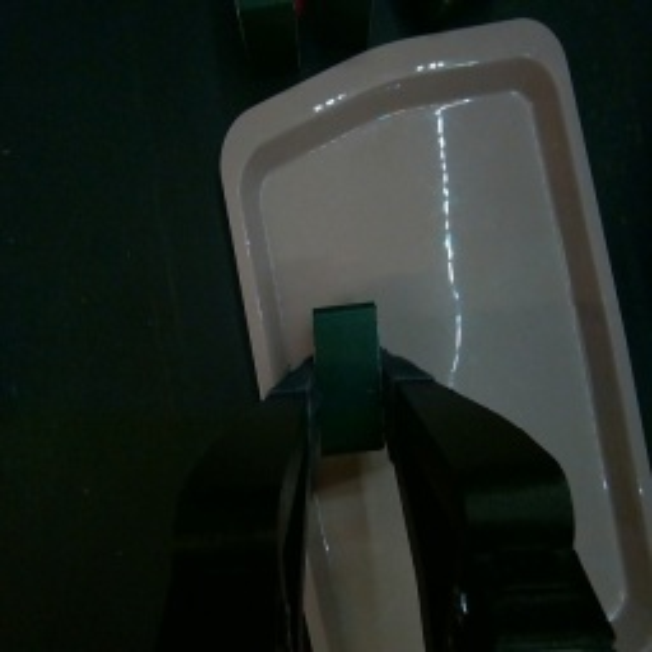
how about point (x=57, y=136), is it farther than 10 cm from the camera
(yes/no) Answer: yes
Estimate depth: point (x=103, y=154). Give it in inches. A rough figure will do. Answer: 6 in.
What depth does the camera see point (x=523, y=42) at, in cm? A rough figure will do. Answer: Around 16 cm.
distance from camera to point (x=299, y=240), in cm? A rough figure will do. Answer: About 16 cm from the camera.
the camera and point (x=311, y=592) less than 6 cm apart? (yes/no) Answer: no
